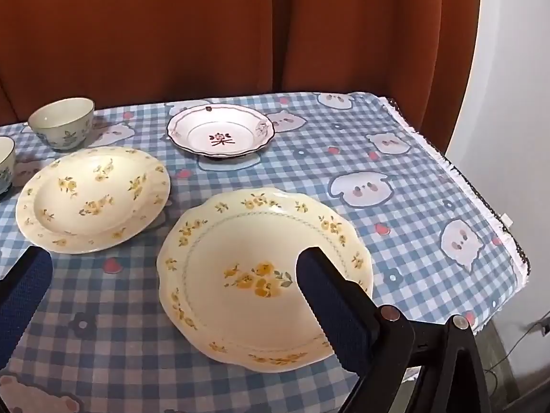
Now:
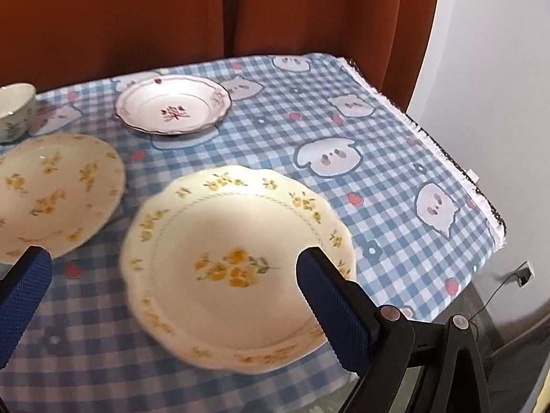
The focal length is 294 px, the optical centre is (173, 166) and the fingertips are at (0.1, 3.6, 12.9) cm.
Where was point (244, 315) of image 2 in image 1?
[264, 322]
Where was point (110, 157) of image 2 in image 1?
[159, 171]
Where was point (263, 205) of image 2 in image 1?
[293, 226]
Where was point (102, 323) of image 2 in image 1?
[131, 315]
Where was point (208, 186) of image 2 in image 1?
[245, 204]
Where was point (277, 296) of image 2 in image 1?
[297, 308]
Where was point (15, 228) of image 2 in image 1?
[62, 223]
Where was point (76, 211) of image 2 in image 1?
[121, 215]
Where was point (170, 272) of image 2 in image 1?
[200, 276]
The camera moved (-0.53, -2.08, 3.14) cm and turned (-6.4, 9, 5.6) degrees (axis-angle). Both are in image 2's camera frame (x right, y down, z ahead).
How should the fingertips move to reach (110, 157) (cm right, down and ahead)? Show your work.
Match in image 1: (159, 171)
Lens distortion: small
Without the rotation = (159, 171) rotated by (6.4, -9, -5.6) degrees = (111, 142)
Shift in y = 142 - 157 = -15 px
Pixels from centre = 142 - 166 = -24 px
Depth = (focal length * move down - pixels from centre * move ahead) / shift = (294 * (-2.08) - (-24) * 3.14) / (-15) = (-611.52 - (-75.36)) / (-15) = -536.16 / (-15) = 35.7 cm
Right of the camera = (x - centre x) * depth / focal length = (110 - 173) * 35.7 / 294 = -7.7 cm
Down from the camera = (y - centre y) * depth / focal length = (157 - 166) * 35.7 / 294 = -1.1 cm
Offset = (right, down, depth) - fingertips = (-7.7, -1.1, 35.7) - (0.1, 3.6, 12.9) = (-7.8, -4.7, 22.8) cm
Would the fingertips close on that exact spot? no
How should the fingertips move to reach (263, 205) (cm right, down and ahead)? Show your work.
Match in image 1: (293, 226)
Lens distortion: too large to triangulate
Estimated depth: about 30.5 cm
Right of the camera: about 9.6 cm
Down from the camera: about 4.2 cm
Offset = (right, down, depth) - fingertips = (9.6, 4.2, 30.5) - (0.1, 3.6, 12.9) = (9.5, 0.6, 17.6) cm
Would the fingertips close on that exact spot? no
